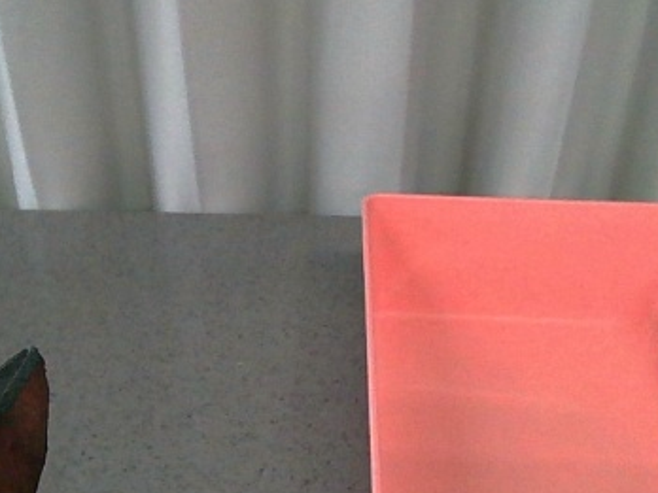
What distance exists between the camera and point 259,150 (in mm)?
726

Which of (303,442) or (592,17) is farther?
(592,17)

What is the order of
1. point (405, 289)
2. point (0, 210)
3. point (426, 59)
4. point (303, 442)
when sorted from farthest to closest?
point (0, 210) → point (426, 59) → point (405, 289) → point (303, 442)

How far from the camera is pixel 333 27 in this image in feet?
2.133

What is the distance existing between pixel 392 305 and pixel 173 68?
0.921 ft

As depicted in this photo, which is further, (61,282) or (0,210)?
(0,210)

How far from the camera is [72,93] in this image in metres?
0.693

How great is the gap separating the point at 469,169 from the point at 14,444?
0.679m

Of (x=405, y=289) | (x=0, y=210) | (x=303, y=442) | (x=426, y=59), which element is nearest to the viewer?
(x=303, y=442)

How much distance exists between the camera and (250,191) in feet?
2.449

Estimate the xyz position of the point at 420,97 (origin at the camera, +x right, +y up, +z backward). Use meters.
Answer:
(0.082, 0.135, -0.679)

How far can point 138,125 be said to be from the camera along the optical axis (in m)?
0.726

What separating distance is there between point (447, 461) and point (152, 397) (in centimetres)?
20.2

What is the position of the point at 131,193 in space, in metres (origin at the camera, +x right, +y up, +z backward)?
(-0.206, 0.056, -0.773)

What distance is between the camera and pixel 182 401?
52.2 centimetres

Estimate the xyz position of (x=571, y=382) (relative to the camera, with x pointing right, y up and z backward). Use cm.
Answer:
(17.1, -9.6, -54.9)

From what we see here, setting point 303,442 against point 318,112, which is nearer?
point 303,442

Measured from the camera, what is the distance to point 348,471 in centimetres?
47.6

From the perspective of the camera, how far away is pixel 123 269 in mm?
655

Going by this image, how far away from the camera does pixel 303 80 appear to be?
27.47 inches

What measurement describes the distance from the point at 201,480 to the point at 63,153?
38.9 centimetres

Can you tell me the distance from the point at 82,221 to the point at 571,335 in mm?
455

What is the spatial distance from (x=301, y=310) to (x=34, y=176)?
0.996 feet
